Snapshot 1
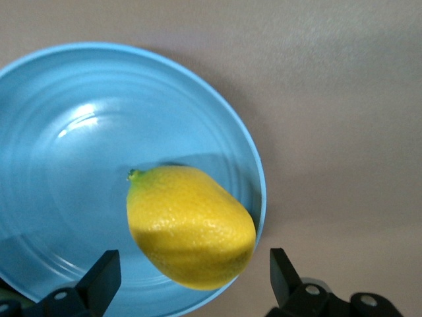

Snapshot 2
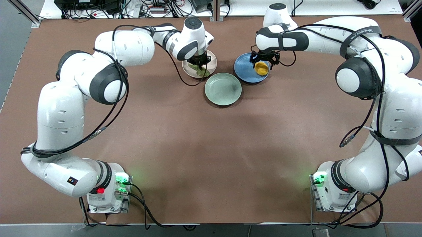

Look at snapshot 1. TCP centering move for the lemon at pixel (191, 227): Left: 0 mm / up: 29 mm.
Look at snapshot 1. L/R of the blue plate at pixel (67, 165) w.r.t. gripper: Left.
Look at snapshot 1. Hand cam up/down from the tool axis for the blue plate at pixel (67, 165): Up.
